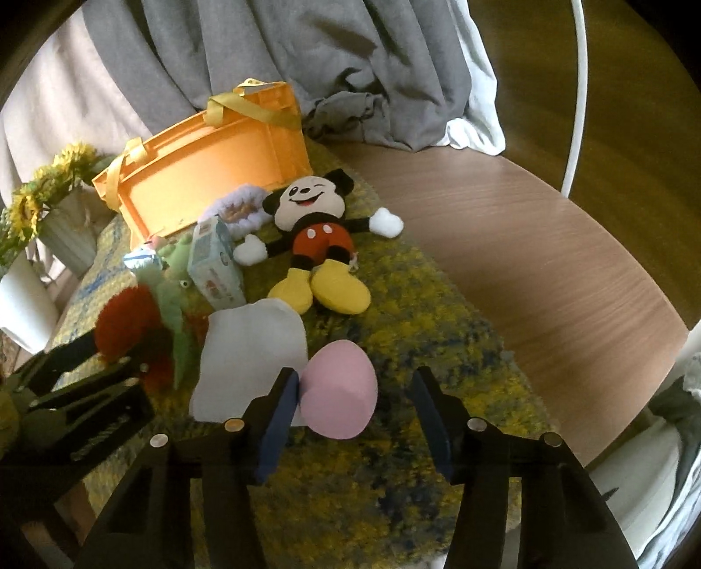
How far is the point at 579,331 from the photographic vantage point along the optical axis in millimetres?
143

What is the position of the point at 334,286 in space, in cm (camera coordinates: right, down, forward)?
(-1.2, -0.9, 16.1)

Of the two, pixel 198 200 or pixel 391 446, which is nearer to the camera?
pixel 391 446

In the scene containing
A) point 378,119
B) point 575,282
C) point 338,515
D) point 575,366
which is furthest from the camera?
point 378,119

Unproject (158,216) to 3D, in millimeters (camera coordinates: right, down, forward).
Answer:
(-269, -117, 286)

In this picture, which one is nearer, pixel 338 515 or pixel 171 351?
pixel 338 515

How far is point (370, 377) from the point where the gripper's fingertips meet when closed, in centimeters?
1.2

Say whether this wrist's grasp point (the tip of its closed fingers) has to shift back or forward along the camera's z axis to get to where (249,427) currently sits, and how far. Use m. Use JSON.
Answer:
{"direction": "back", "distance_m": 0.055}

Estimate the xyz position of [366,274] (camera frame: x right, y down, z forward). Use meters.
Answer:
(0.009, -0.019, 0.199)

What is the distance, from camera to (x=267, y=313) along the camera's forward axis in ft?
0.49

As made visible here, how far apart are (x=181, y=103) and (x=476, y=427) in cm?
63.2

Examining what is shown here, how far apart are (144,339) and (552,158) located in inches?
18.93

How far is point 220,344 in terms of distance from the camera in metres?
0.16

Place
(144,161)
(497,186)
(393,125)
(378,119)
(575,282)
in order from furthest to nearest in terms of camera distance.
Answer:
(378,119)
(393,125)
(497,186)
(144,161)
(575,282)

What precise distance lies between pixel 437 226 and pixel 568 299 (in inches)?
5.35

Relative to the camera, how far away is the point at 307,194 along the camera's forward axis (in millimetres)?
203

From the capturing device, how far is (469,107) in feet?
1.14

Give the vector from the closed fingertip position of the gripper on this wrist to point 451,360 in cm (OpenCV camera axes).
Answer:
(5.4, -0.3, 1.5)

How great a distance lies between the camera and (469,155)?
36.7 cm

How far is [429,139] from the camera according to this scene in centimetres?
37.6

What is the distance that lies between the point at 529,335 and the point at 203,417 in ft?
0.70

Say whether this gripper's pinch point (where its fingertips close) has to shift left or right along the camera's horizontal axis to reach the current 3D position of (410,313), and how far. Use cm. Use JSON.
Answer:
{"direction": "right", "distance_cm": 3.5}

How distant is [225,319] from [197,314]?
0.191 feet

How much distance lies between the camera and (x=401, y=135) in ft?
1.27

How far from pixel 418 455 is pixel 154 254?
306mm

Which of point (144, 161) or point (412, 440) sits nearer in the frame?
point (412, 440)

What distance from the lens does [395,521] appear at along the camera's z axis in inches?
3.64
